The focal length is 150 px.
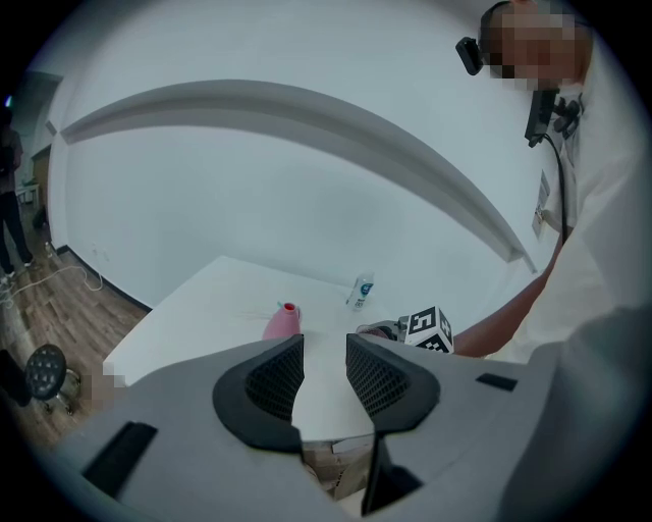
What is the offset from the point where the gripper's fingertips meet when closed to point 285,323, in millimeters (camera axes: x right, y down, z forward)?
(-89, 66, 165)

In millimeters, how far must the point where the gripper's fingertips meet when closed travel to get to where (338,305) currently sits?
513

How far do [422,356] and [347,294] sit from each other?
661mm

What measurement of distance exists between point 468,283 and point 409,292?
1.890ft

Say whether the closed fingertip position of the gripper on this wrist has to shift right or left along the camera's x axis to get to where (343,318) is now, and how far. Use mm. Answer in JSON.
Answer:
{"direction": "right", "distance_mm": 49}

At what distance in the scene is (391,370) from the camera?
0.061m

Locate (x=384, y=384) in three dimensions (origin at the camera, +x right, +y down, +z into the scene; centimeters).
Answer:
(2.9, 6.4, 6.4)

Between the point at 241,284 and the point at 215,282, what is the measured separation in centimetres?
9.4

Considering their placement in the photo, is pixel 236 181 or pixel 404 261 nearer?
pixel 236 181

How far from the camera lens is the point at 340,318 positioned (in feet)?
1.745

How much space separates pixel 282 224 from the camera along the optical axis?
26.74 inches

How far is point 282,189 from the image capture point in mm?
624

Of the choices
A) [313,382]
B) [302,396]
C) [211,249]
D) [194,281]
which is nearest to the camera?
[302,396]

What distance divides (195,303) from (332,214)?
0.620 metres

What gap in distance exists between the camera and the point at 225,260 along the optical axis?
0.614m

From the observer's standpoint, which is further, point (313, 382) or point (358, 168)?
point (358, 168)

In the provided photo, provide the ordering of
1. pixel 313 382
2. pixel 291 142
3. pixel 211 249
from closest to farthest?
1. pixel 313 382
2. pixel 291 142
3. pixel 211 249

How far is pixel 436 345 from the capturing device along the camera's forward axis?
0.198m

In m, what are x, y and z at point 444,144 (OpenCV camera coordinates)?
(0.487, -0.490, 0.458)

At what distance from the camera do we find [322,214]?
681 mm

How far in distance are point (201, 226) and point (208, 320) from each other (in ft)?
1.834

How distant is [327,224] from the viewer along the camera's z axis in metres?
0.699

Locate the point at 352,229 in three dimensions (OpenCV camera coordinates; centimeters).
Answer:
(11.8, -14.9, 71.9)

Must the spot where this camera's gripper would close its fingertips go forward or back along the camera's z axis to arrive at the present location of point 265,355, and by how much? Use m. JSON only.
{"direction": "back", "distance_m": 0.033}

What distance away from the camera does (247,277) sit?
22.18 inches

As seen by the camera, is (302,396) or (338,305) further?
(338,305)

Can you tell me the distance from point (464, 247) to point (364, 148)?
0.873 metres
